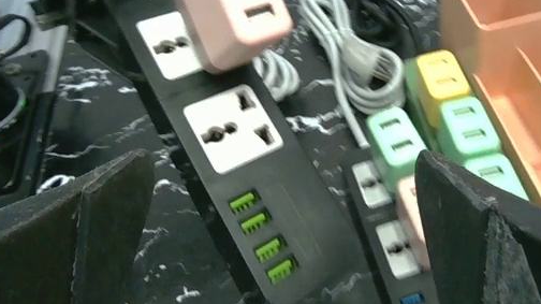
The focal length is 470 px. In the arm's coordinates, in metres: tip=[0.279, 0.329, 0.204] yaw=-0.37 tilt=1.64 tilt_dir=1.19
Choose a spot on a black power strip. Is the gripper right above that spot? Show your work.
Black power strip: at (269, 207)
Going straight down, the gripper lands at: (310, 237)
Offset right in the picture ≈ -0.016 m
Offset up in the picture ≈ 0.010 m
Picture right, in the arm's axes = (cos(yaw), sin(yaw)) = (cos(-0.37), sin(-0.37)) = (0.932, -0.362)
Picture up, in the arm's axes = (-sin(yaw), cos(yaw)) = (0.362, 0.932)
Move = offset right · picture right + offset up · picture up = -0.016 · (0.932, -0.362) + 0.010 · (0.362, 0.932) = (-0.011, 0.015) m
New position = tip + move = (0.279, 0.329) + (-0.011, 0.015) = (0.268, 0.344) m
Length of the move = √((-0.011)² + 0.015²) = 0.019 m
Lined up (within 0.02 m)? 0.019 < 0.02, so yes
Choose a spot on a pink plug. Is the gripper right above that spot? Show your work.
Pink plug: at (231, 5)
Going straight down, the gripper lands at: (310, 237)
Offset right in the picture ≈ -0.016 m
Offset up in the picture ≈ 0.055 m
Picture right, in the arm's axes = (cos(yaw), sin(yaw)) = (cos(-0.37), sin(-0.37)) = (0.932, -0.362)
Picture up, in the arm's axes = (-sin(yaw), cos(yaw)) = (0.362, 0.932)
Move = offset right · picture right + offset up · picture up = -0.016 · (0.932, -0.362) + 0.055 · (0.362, 0.932) = (0.005, 0.057) m
New position = tip + move = (0.279, 0.329) + (0.005, 0.057) = (0.284, 0.386) m
Length of the move = √(0.005² + 0.057²) = 0.057 m
Lined up (within 0.02 m)? 0.057 ≥ 0.02, so no
